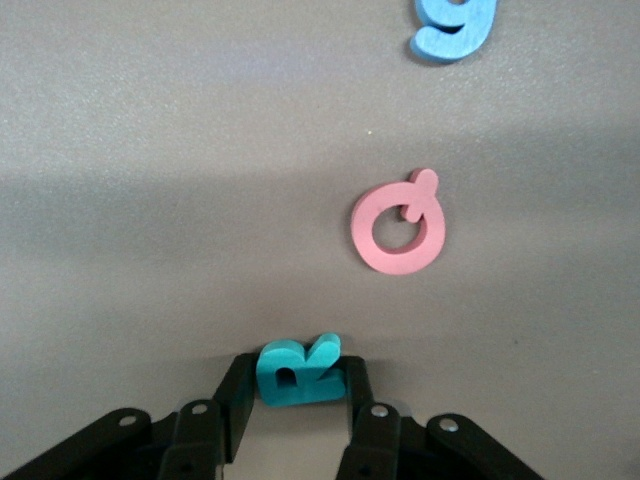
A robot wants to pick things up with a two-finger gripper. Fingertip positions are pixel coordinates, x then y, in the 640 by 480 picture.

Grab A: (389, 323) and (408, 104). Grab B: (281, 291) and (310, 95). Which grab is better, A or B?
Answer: A

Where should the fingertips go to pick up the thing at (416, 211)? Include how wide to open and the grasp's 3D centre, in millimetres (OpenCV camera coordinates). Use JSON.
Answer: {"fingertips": [[338, 276], [467, 161]], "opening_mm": 61, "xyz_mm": [28, -8, 139]}

